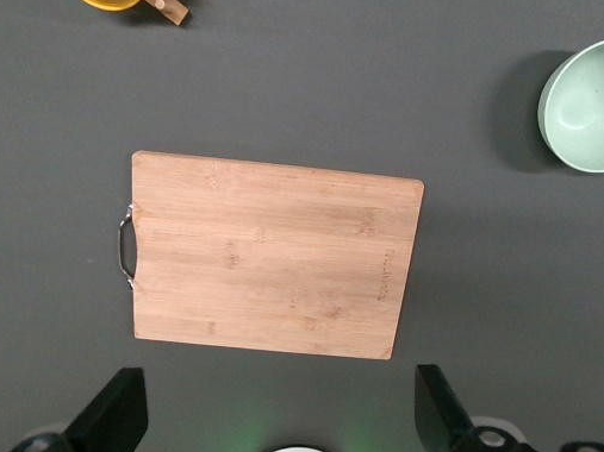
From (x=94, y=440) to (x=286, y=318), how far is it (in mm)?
469

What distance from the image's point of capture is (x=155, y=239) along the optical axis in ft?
1.810

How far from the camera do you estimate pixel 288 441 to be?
25.68 inches

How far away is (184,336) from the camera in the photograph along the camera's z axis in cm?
59.0

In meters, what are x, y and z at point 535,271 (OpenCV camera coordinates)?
(0.293, 0.057, 0.572)

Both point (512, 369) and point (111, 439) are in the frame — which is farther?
point (512, 369)

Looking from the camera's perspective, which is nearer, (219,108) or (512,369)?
(219,108)

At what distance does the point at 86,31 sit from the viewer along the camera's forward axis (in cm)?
48.6

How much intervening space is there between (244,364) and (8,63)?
0.446 meters

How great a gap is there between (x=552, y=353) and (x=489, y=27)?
42.5cm

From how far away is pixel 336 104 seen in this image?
20.08 inches

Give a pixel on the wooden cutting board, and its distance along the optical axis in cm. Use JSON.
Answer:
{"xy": [273, 256], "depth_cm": 55.6}

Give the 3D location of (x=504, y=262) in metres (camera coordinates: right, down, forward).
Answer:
(0.252, 0.045, 0.568)

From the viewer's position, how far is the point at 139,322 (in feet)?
1.920

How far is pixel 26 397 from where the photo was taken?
628mm

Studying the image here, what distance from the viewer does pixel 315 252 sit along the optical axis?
1.816ft

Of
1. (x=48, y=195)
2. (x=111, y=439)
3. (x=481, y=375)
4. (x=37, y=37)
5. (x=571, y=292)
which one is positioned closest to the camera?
(x=111, y=439)

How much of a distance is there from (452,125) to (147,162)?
34.7cm
